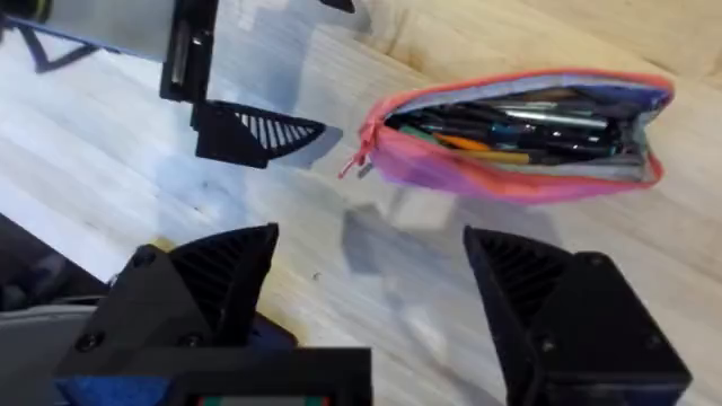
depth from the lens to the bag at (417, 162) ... 311 mm
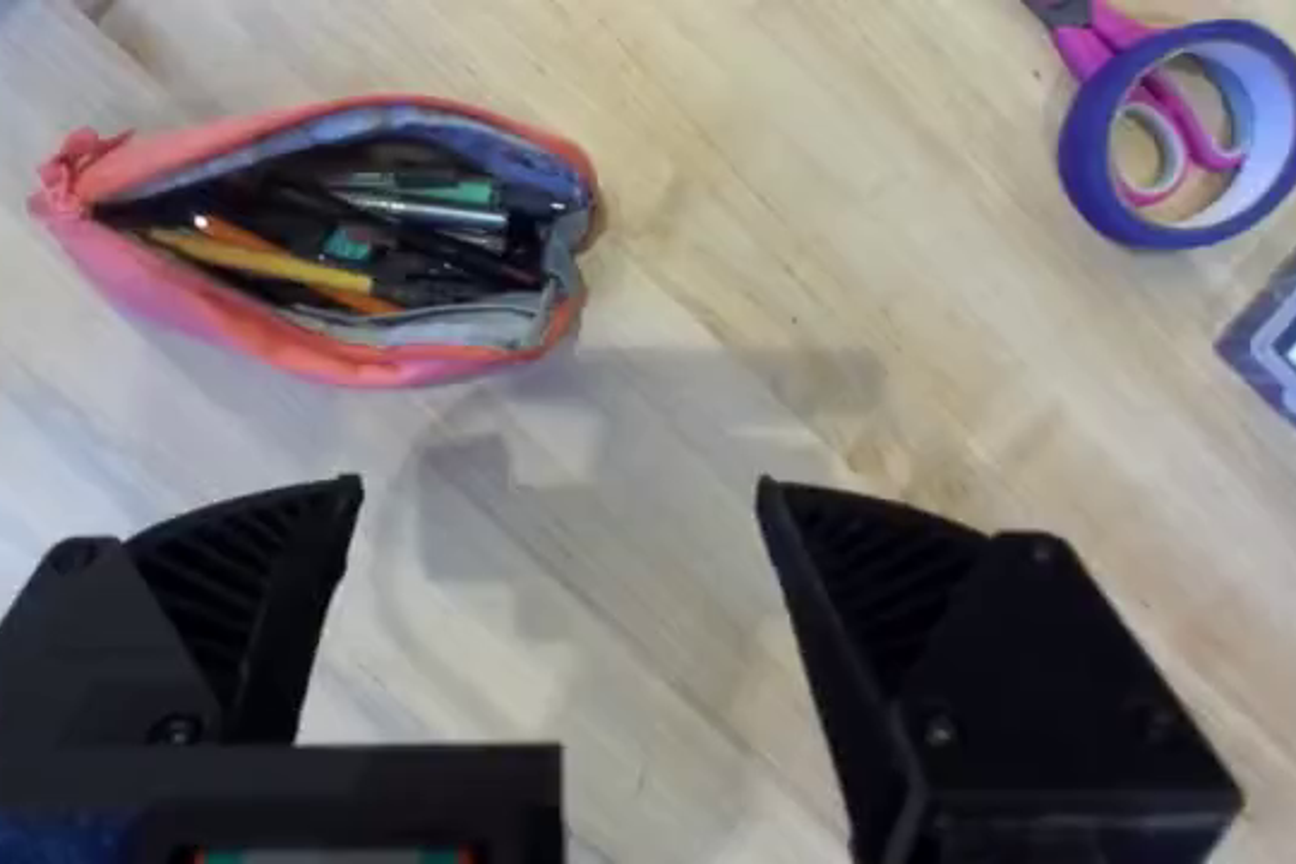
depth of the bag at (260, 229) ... 370 mm
